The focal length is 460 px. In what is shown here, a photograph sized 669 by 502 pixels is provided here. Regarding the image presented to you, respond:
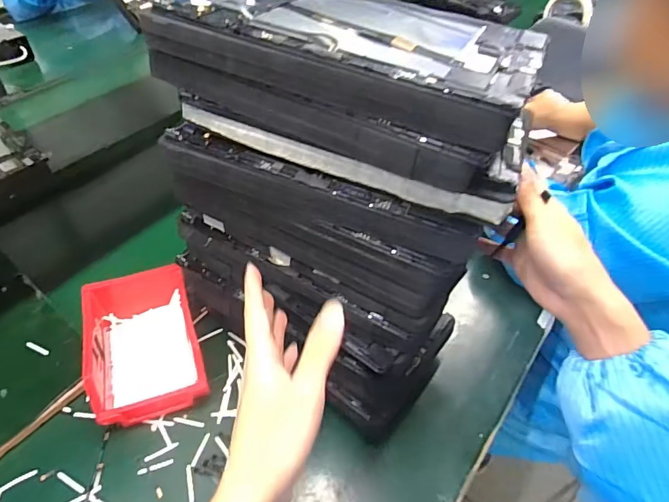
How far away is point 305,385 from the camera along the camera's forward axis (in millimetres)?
256

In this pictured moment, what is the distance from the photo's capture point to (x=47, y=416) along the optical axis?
449 mm

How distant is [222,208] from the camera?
38.5 cm

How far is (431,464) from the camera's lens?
464 millimetres

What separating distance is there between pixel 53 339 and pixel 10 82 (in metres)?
0.729

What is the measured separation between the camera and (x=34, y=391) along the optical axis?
46.0 centimetres

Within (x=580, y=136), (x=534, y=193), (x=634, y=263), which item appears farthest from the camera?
(x=580, y=136)

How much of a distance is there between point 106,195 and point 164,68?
90.2 cm

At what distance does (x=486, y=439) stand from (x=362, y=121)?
1.172 ft

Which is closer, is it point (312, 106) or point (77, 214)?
point (312, 106)

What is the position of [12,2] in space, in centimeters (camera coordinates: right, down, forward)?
(-83.5, -64.4, 110.9)

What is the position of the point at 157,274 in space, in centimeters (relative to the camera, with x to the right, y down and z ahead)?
(-21.2, 2.8, 53.1)

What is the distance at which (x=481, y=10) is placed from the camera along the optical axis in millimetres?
1329

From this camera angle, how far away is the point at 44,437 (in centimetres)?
43.7

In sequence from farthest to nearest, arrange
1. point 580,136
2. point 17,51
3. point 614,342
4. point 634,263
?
point 17,51, point 580,136, point 634,263, point 614,342

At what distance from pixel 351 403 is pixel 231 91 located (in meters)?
0.296

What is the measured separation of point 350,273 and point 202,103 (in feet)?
0.542

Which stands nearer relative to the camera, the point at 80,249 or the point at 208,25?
the point at 208,25

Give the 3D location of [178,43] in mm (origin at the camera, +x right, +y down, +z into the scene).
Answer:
(-104, -137, 290)

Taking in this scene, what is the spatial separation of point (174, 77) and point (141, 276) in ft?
0.928

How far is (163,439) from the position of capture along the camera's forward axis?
1.459ft

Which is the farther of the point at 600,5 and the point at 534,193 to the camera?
the point at 600,5

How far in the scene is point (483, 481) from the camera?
113.3 cm
